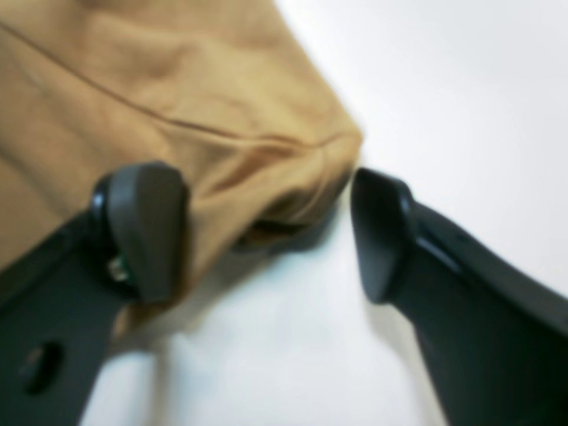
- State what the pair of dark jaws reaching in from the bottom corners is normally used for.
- They are normally used for gripping and picking up objects.
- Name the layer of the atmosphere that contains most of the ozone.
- The stratosphere
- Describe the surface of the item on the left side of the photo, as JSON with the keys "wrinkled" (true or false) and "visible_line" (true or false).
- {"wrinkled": true, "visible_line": true}
- Judge whether pixel column 252, row 366 lies more than 20 centimetres away from the camera. Answer yes or no.
- no
- How far does the spot near column 477, row 89 lie from the point of view of this shot?
- 13.2 centimetres
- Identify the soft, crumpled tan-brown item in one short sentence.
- It is a piece of tan-brown fabric.
- What's the camera's distance to pixel column 283, row 367?
- 11.6 centimetres
